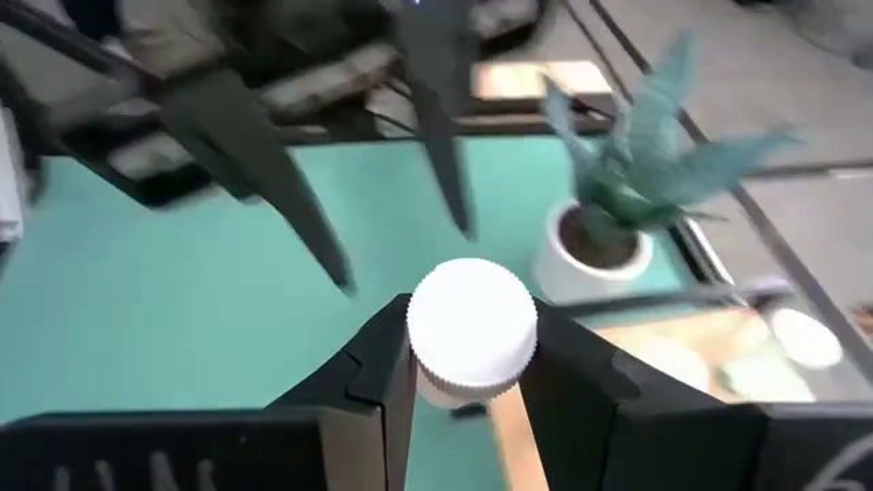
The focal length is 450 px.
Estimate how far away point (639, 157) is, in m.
0.362
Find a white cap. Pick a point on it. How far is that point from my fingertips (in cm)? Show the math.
Where the fingertips would meet: at (476, 320), depth ≈ 10.9 cm
White cap: at (471, 314), depth ≈ 7.9 cm
Forward = object depth - fingertip depth = 7.9 - 10.9 = -3.0 cm
Right of the fingertips ≈ -0.4 cm
Down from the fingertips ≈ -0.6 cm
Distance = √(forward² + right² + down²) = √((-3.0)² + (-0.4)² + (-0.6)²) = 3.1 cm
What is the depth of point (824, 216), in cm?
175.5
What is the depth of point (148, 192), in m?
0.173
